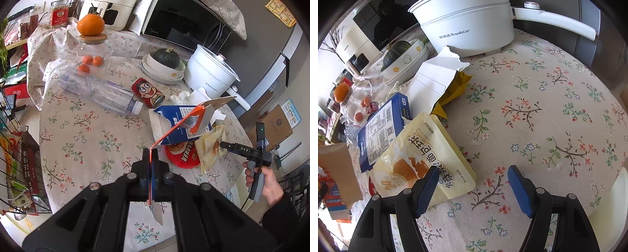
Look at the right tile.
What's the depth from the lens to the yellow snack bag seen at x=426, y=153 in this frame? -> 4.5 inches.
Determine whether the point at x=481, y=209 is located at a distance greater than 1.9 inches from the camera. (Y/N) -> Y.
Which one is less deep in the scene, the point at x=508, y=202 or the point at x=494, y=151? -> The point at x=508, y=202.
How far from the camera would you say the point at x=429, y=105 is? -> 5.9 inches.
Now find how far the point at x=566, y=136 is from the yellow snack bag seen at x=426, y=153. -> 6.5 inches.
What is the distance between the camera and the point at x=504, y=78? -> 7.1 inches.
